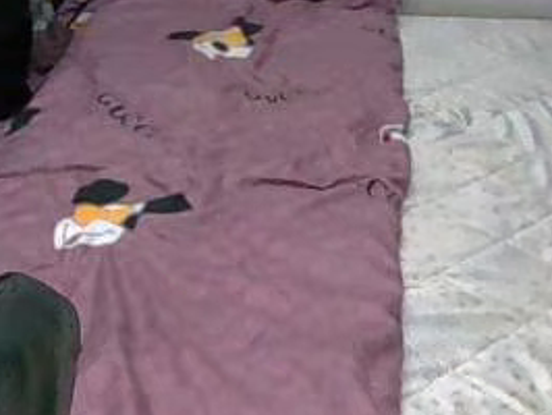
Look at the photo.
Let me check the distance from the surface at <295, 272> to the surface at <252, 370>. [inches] about 4.9 in
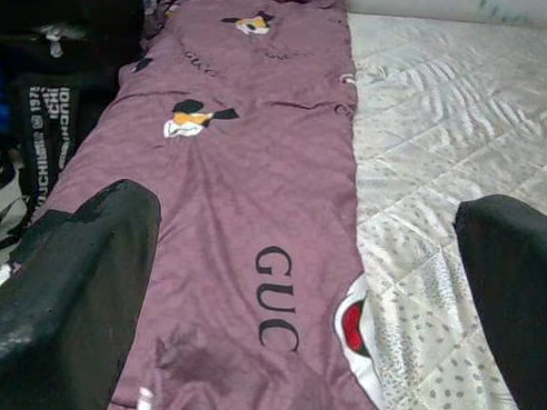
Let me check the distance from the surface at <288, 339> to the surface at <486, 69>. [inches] about 34.1 in
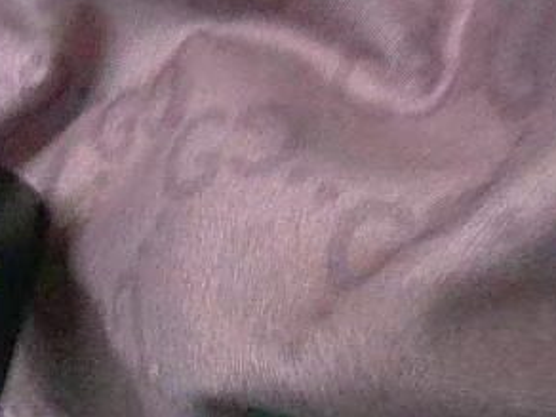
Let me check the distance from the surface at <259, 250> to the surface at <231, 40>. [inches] about 1.1 in
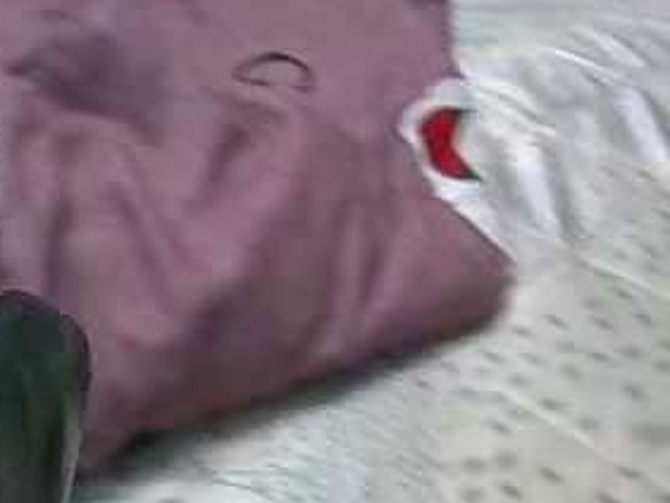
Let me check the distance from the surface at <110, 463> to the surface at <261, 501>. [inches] about 2.1 in
